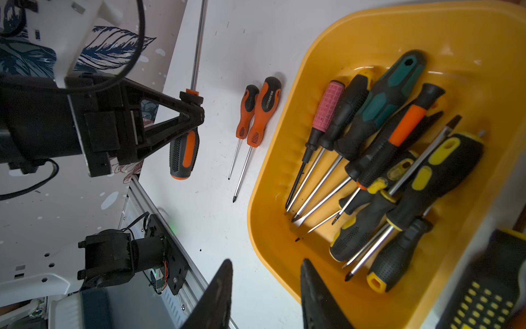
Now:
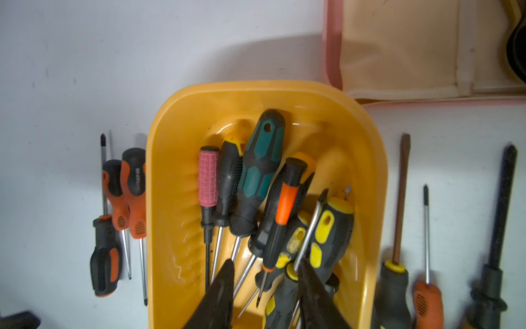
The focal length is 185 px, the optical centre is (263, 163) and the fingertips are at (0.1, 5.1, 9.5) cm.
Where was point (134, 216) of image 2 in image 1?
[255, 128]
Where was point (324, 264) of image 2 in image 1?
[428, 188]
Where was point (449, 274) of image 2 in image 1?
out of view
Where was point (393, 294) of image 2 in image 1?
[502, 255]
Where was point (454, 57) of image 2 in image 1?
out of view
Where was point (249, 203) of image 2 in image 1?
[363, 127]
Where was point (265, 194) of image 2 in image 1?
[380, 125]
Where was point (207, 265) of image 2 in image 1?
[296, 182]
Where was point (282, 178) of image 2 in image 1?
[410, 105]
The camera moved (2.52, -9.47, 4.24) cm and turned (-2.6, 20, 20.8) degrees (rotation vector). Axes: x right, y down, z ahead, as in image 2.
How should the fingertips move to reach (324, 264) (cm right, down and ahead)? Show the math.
Match in image 1: (428, 188)
Lens distortion: small
Without the rotation = (428, 188) rotated by (2.6, -20, -20.8) degrees = (335, 137)
Shift in y = 137 - 264 = -127 px
Pixels from centre = 137 - 163 = -26 px
Depth = (focal length × move down - pixels from centre × move ahead) / shift = (185 × (-9.47) - (-26) × 4.24) / (-127) = (-1751.95 - (-110.24)) / (-127) = -1641.71 / (-127) = 12.9 cm
Right of the camera ≈ 4.3 cm
Down from the camera ≈ 6.6 cm
From the fingertips = (right, down, depth) - fingertips = (4.3, 6.6, 12.9) - (0.1, 5.1, 9.5) = (4.2, 1.5, 3.4) cm
If I closed now, would that point be between the fingertips? no
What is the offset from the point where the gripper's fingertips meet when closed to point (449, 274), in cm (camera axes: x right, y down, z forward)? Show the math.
Match in image 1: out of view, so can't triangulate
Depth by eye ≈ 14.6 cm
Right of the camera ≈ 14.8 cm
Down from the camera ≈ 8.3 cm
From the fingertips = (right, down, depth) - fingertips = (14.8, 8.3, 14.6) - (0.1, 5.1, 9.5) = (14.7, 3.2, 5.1) cm
If I closed now, would that point be between the fingertips? no
